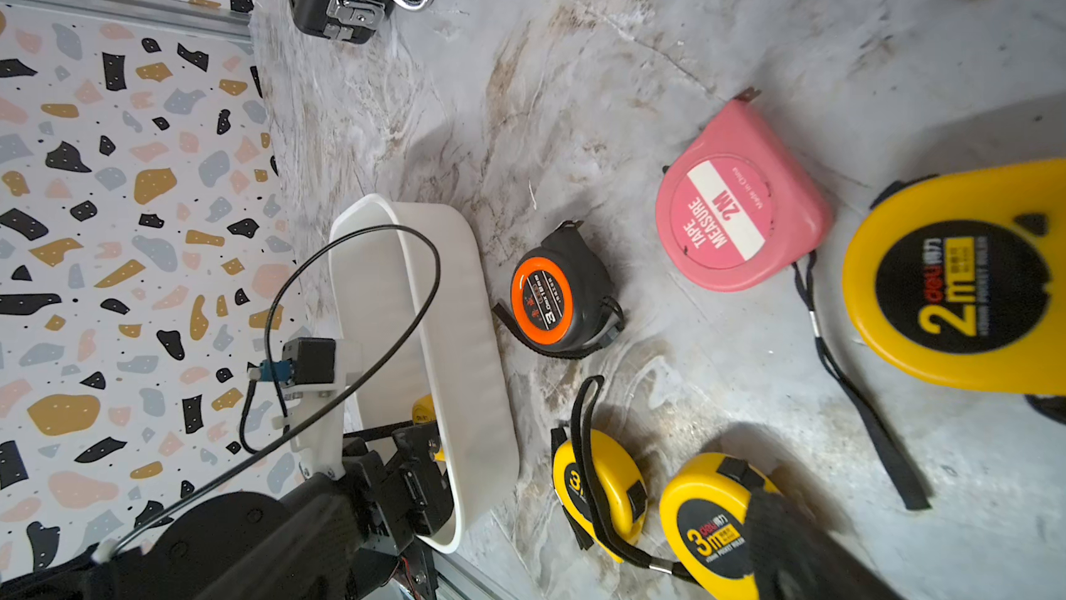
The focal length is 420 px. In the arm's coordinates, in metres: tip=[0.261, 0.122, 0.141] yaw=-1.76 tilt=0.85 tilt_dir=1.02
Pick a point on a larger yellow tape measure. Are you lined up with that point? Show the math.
Larger yellow tape measure: at (980, 279)
Spot straight below the gripper: (770, 360)
Error right in the picture: about 0.058 m
Error up in the picture: about 0.045 m
Picture right, in the arm's axes = (cos(yaw), sin(yaw)) = (cos(-1.76), sin(-1.76)) = (-0.188, -0.982)
Picture up, in the arm's axes = (-sin(yaw), cos(yaw)) = (0.982, -0.188)
Move = error right * picture right + error up * picture up = 0.058 * (-0.188, -0.982) + 0.045 * (0.982, -0.188) = (0.033, -0.065) m
Goal = tip + move = (0.261, 0.122) + (0.033, -0.065) = (0.294, 0.057) m
Distance to move = sqrt(0.033^2 + (-0.065)^2) = 0.073 m
Lined up (within 0.02 m)? 0.073 >= 0.02, so no
